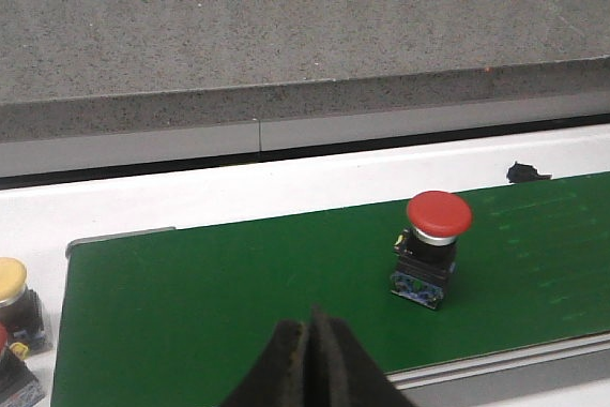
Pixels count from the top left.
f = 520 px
Edge to edge, the red button at (438, 213) spans 4 cm.
Between the green conveyor belt at (171, 313) and the red button at (438, 213), the distance is 18 cm.
The camera is separated from the green conveyor belt by 35 cm.
